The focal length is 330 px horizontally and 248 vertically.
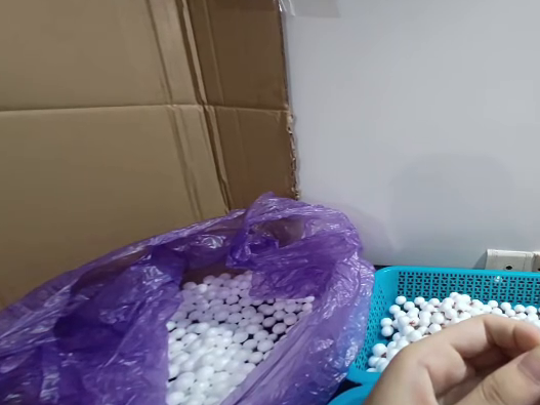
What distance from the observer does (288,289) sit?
44.4 centimetres

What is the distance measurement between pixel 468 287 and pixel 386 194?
9.27 inches

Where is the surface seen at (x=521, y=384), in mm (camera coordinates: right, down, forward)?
(81, 88, 99)

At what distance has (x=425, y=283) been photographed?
18.26 inches

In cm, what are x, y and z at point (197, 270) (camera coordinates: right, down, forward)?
(-8.8, 12.5, 58.9)

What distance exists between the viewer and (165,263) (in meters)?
0.485

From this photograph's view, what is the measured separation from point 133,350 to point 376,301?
0.245 meters

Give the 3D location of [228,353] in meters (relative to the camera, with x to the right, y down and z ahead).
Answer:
(-0.036, 0.219, 0.454)

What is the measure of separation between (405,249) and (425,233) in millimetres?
54

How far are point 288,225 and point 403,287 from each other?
0.697 feet

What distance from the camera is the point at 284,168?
22.00 inches

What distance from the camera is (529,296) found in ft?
1.291

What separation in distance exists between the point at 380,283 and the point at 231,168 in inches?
12.72

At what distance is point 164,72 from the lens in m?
0.520

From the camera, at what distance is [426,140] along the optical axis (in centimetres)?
46.1

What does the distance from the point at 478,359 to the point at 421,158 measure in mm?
415

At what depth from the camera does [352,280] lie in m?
0.335

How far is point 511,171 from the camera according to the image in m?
0.421
